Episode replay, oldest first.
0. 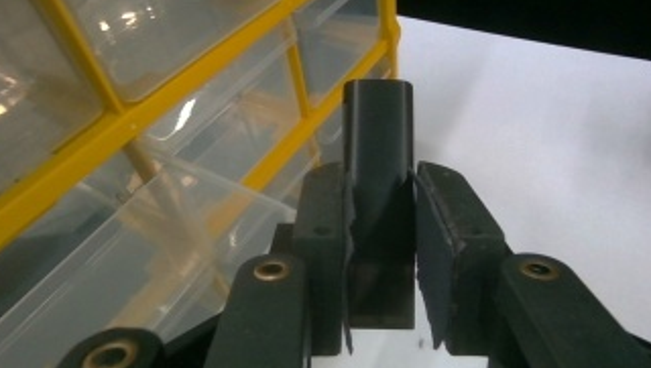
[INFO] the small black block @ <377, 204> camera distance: 9.2 cm.
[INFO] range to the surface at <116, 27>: 17.8 cm.
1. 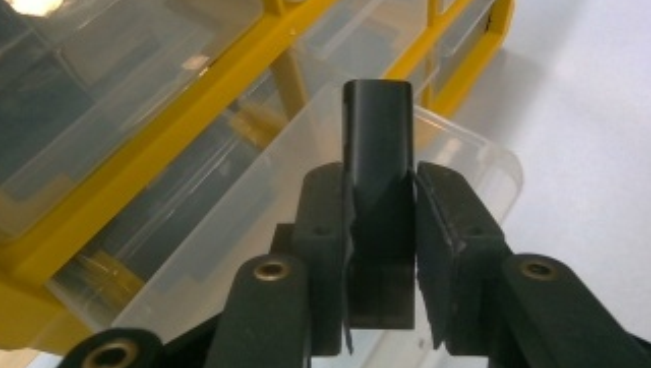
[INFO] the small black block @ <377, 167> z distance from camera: 9.4 cm.
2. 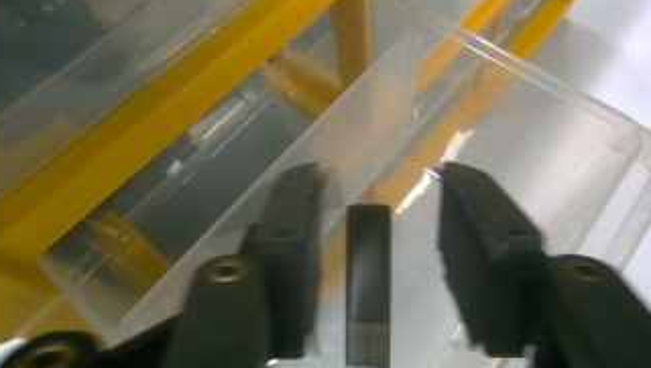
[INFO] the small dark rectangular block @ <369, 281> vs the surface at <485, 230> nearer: The surface at <485, 230>.
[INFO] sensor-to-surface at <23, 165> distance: 9.4 cm.
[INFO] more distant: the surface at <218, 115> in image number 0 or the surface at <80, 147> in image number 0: The surface at <218, 115> in image number 0.
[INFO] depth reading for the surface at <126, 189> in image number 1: 14.0 cm.
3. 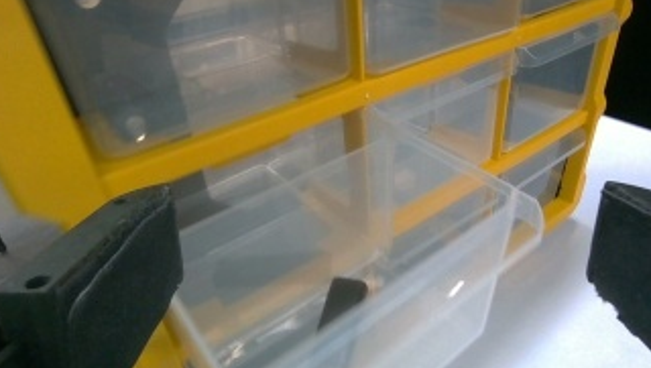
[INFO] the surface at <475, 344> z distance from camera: 32.9 cm.
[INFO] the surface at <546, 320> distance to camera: 34.1 cm.
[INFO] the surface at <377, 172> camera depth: 20.8 cm.
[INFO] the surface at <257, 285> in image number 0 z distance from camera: 6.7 cm.
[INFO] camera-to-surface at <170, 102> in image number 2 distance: 10.4 cm.
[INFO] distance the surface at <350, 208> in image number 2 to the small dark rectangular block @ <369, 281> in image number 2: 2.9 cm.
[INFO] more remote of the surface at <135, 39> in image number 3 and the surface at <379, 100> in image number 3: The surface at <379, 100> in image number 3.
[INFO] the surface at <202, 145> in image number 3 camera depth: 17.2 cm.
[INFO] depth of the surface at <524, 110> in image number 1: 38.5 cm.
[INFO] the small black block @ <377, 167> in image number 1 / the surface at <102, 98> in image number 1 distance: 8.5 cm.
